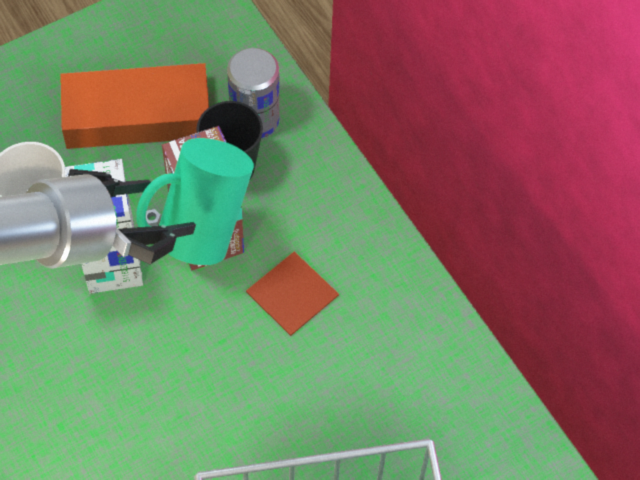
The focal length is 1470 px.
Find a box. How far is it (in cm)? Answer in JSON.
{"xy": [132, 105], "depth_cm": 191.6}
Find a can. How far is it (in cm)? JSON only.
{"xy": [256, 84], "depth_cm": 184.5}
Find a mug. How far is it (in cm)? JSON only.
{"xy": [202, 198], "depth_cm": 145.6}
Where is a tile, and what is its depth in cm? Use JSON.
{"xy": [292, 293], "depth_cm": 183.6}
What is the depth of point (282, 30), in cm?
292.0
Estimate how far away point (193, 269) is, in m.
1.85
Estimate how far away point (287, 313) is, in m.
1.82
